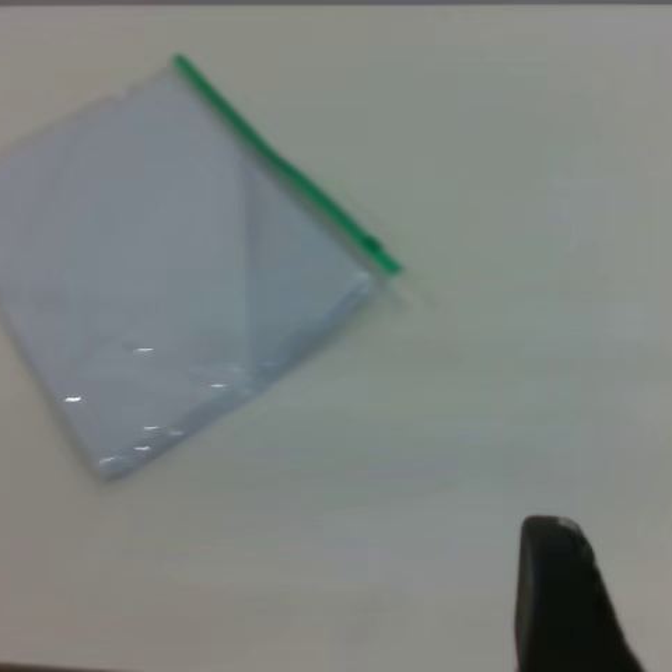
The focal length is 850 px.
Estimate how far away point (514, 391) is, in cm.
53.4
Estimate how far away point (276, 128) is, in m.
0.660
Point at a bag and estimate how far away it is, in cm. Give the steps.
Pixel: (146, 268)
Edge pixels: (14, 340), (291, 168)
Apparent size = √((291 − 14)² + (340 − 168)²) = 326 px
Actual size ≈ 22.9 cm
Distance = focal length × actual size ÷ apparent size = 850 × 22.9 ÷ 326 = 59.7 cm
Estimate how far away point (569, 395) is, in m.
0.529
